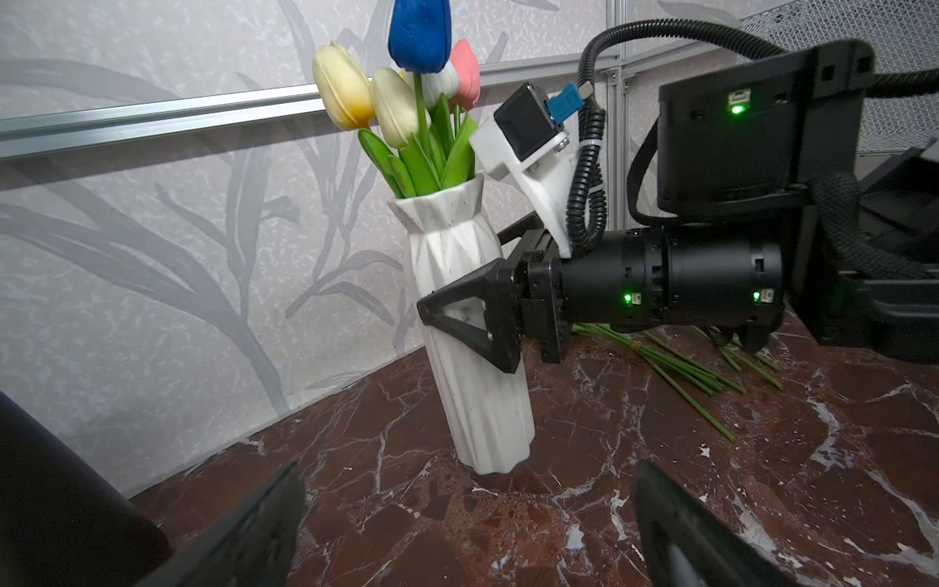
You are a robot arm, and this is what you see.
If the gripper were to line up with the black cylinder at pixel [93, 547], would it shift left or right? From what I can see, left.
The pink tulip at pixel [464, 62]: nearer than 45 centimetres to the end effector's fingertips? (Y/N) Y.
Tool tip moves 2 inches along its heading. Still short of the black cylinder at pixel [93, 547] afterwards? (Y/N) Y.
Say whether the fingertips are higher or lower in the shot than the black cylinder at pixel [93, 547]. In the shot, the fingertips appear higher than the black cylinder at pixel [93, 547].
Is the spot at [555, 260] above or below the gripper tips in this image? The spot at [555, 260] appears above the gripper tips in the image.
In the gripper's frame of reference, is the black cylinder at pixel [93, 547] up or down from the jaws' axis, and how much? It's 0.218 metres down.
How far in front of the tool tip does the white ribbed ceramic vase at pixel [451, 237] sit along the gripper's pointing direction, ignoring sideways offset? That'd be 0.151 metres.
